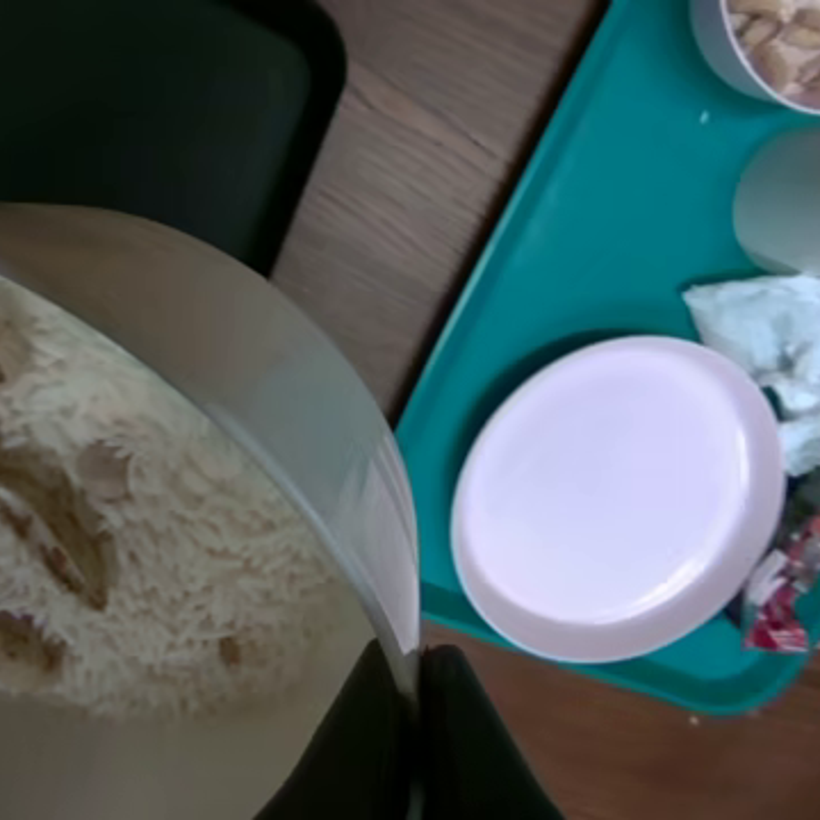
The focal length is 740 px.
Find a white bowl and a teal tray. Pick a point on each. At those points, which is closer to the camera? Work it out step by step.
White bowl: pixel (622, 481), depth ≈ 40.4 cm
Teal tray: pixel (611, 235), depth ≈ 36.3 cm
Depths: 36.3 < 40.4
Answer: teal tray
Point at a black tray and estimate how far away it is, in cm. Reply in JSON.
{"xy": [142, 105], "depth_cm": 30.5}
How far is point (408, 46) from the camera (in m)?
0.32
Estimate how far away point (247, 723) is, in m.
0.13
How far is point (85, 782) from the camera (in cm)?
12.8
